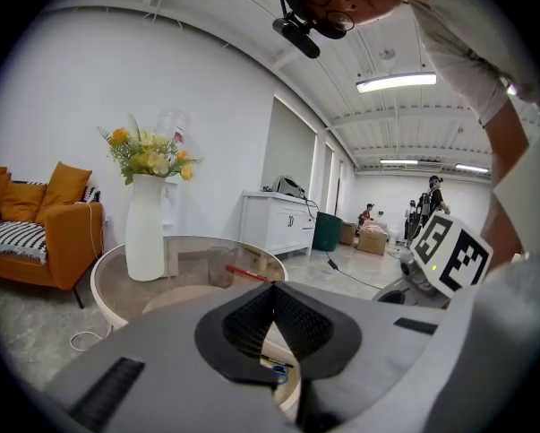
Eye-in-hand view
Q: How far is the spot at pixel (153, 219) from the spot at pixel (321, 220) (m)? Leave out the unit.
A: 2.23
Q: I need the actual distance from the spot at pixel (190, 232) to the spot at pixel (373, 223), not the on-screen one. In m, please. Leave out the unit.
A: 3.46
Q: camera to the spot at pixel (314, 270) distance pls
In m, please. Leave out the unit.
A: 1.50
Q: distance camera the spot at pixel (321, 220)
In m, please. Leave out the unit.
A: 2.17
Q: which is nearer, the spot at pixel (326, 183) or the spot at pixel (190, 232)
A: spot at pixel (190, 232)
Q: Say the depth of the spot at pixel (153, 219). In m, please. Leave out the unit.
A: 0.25
